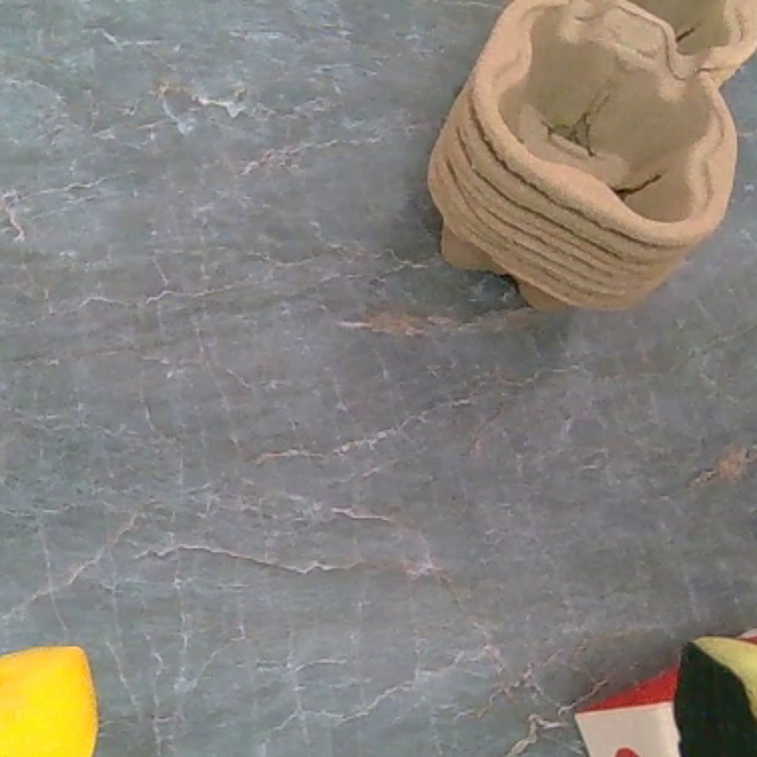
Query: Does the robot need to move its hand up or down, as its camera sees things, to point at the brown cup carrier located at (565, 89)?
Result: up
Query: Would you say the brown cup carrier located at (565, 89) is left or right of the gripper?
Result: right
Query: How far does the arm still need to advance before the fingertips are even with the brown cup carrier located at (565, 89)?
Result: approximately 28.2 cm
